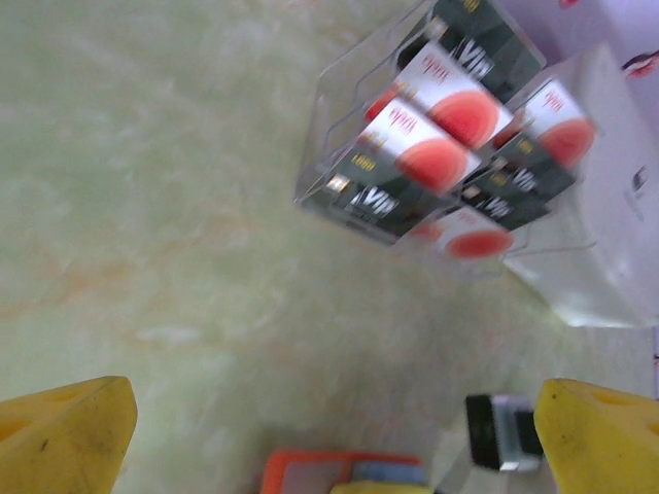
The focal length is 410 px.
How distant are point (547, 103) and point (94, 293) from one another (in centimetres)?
29.2

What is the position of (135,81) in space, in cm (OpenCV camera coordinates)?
(-9.9, -8.4, 20.5)

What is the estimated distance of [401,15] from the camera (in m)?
0.35

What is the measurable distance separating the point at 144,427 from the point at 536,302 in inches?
16.24

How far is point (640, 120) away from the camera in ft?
1.45

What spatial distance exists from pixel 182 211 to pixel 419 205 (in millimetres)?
153

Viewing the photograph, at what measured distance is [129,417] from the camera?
9.3 cm

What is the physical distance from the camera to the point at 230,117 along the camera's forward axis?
9.33 inches

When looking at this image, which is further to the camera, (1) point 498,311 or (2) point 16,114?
(1) point 498,311

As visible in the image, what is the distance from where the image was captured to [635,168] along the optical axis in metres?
0.42

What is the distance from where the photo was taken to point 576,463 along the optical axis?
80 millimetres

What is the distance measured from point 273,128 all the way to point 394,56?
8.4 centimetres

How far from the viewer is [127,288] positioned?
0.19 meters

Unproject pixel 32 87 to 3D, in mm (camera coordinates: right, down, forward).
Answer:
(-131, -70, 177)

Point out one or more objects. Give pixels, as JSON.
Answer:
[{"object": "clear tray", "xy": [319, 134]}]

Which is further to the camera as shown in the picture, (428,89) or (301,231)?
(301,231)

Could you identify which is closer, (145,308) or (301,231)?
(145,308)

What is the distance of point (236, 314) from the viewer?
22.5cm
